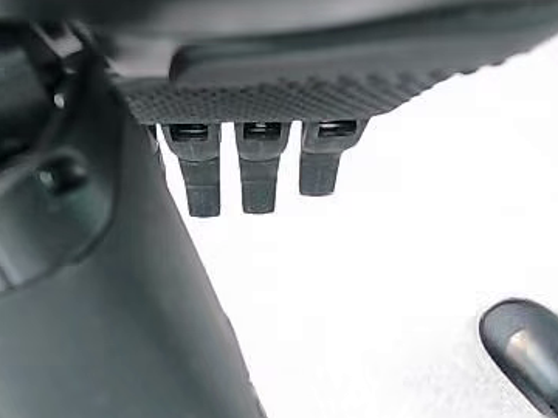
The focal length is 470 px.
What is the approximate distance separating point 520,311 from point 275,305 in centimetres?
23.1

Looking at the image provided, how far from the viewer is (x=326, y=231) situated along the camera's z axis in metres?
0.513

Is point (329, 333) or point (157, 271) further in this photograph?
point (329, 333)

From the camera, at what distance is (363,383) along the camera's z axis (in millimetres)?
493

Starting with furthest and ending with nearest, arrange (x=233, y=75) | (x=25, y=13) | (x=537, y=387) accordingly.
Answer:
1. (x=537, y=387)
2. (x=233, y=75)
3. (x=25, y=13)

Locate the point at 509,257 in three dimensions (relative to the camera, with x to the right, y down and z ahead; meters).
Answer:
(0.208, 0.047, 0.467)

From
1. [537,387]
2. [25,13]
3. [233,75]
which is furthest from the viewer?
[537,387]

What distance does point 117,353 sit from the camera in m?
0.056

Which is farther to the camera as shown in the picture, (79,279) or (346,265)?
(346,265)

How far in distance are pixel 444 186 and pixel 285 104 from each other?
1.398 ft

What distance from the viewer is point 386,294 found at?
49.3cm

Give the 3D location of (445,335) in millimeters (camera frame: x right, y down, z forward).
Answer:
(159, 124, 477)

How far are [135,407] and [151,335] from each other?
0.011m

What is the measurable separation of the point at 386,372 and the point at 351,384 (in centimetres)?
3.9

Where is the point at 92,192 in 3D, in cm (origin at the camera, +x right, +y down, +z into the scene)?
(-2.2, -0.2, 5.1)

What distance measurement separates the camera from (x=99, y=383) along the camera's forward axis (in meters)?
0.055

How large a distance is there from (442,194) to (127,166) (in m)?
0.462

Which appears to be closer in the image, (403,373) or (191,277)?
(191,277)

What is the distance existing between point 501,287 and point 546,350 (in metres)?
0.064

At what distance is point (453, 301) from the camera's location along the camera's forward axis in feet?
1.564

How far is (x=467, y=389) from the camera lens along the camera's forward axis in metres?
0.468

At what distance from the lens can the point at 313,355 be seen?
0.509m

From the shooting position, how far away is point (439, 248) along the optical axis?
1.584ft
